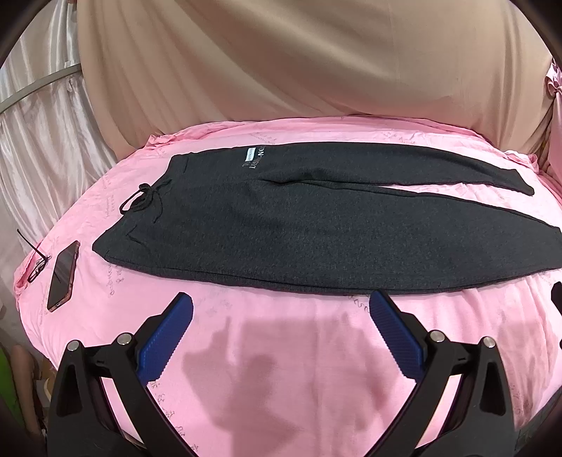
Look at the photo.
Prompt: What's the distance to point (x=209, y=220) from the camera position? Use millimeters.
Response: Depth: 278 millimeters.

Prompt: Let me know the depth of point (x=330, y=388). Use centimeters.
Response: Close to 13.3 centimeters.

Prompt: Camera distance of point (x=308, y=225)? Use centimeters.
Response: 25.9 centimeters from the camera.

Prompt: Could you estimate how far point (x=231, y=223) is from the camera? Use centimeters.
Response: The camera is 27.3 centimeters from point (x=231, y=223).

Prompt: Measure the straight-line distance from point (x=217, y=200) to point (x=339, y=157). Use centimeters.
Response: Just about 23.3 centimeters.

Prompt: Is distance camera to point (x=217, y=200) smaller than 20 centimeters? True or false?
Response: false

